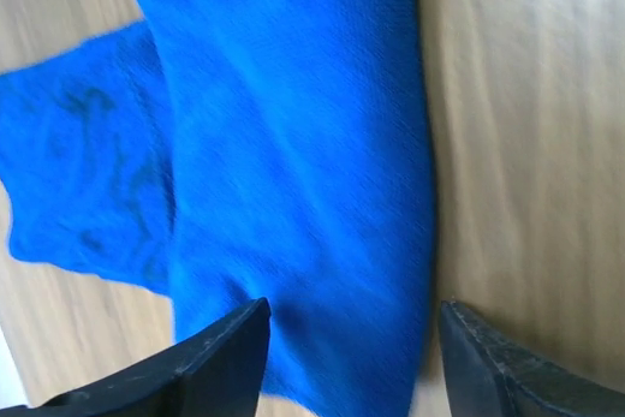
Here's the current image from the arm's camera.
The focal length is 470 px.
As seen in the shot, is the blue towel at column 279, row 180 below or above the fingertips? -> above
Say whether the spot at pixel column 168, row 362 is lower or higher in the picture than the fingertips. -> lower
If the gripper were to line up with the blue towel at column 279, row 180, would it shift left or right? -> left
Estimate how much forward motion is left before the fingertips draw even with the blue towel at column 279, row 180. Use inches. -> 1.3
